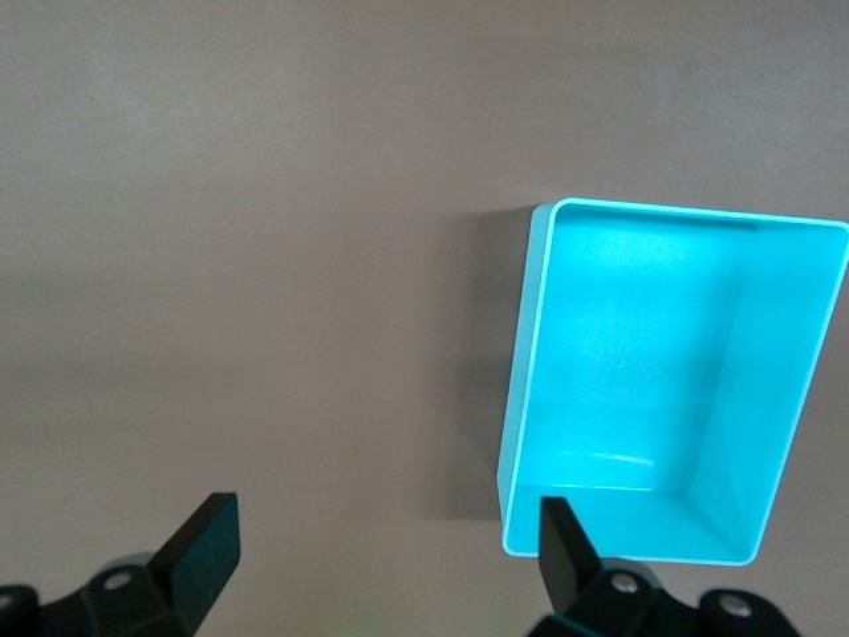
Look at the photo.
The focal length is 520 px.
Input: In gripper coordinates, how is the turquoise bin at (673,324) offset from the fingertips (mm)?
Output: right by 263 millimeters, then up by 15 millimeters, then forward by 355 millimeters
